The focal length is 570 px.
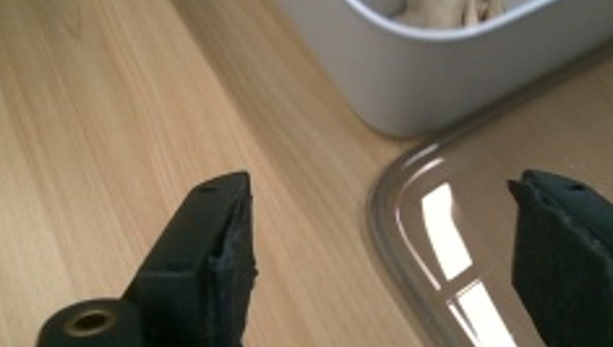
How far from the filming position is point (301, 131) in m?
0.261

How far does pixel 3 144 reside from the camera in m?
0.264

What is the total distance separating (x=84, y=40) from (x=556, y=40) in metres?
0.222

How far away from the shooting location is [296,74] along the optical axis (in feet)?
0.901

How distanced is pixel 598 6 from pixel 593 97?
5.5 cm

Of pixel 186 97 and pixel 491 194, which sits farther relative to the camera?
pixel 186 97

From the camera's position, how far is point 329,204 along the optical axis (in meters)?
0.244

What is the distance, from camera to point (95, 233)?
0.243 meters

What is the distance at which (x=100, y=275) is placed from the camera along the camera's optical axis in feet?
0.771

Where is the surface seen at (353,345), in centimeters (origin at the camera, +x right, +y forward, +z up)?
(1.8, 21.8, -6.6)

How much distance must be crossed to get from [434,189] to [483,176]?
0.076ft

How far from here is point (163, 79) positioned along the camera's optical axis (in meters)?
0.276

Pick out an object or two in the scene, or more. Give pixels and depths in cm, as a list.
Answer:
- white divided box (463, 76): 21.0 cm

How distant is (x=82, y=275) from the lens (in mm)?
235

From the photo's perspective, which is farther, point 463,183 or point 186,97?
point 186,97

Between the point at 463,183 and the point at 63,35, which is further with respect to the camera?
the point at 63,35

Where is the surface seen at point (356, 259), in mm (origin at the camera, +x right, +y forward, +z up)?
(21, 233, -35)

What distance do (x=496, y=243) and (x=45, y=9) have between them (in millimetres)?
251
